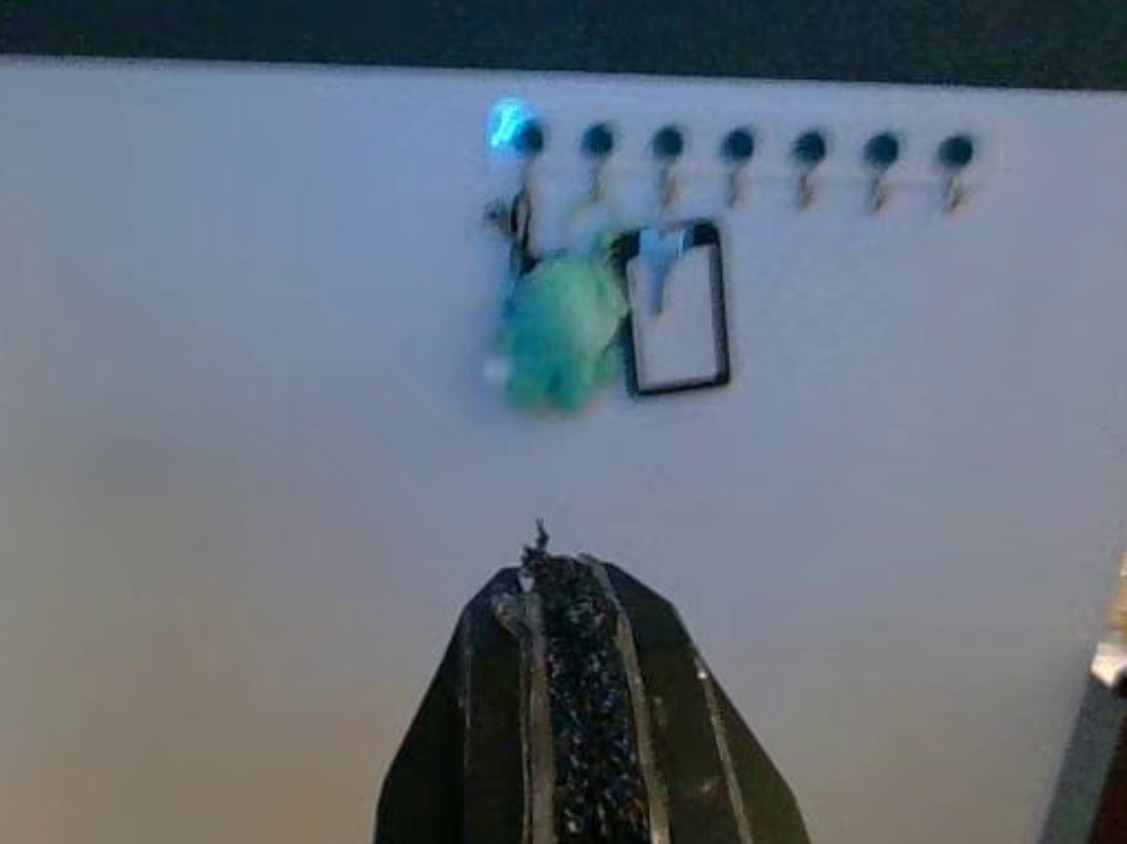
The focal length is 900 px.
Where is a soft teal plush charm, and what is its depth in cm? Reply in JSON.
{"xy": [564, 312], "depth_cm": 47.2}
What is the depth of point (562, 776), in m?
0.07
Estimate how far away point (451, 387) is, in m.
0.51
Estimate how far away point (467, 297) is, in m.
0.49
